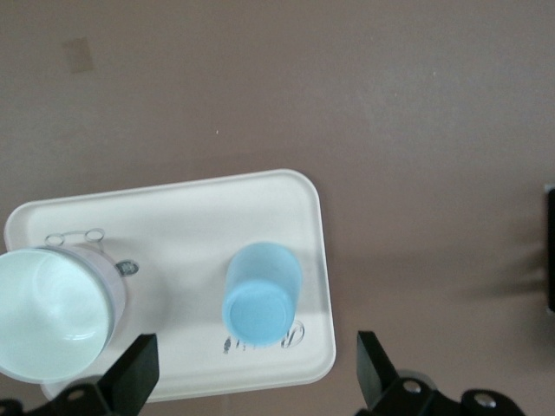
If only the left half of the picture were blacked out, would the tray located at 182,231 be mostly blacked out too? Yes
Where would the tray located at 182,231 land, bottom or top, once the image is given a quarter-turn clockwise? Top
